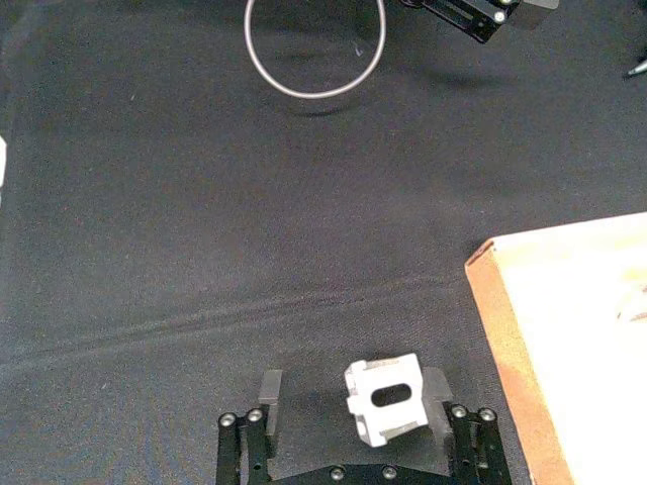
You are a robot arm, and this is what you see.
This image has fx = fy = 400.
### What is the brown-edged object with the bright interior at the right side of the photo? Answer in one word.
Box

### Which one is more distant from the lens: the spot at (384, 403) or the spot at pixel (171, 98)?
spot at pixel (171, 98)

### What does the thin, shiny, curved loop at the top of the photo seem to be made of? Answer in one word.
Metal

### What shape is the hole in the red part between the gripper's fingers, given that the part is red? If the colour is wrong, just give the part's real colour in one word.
White

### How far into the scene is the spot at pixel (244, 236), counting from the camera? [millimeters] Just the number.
237

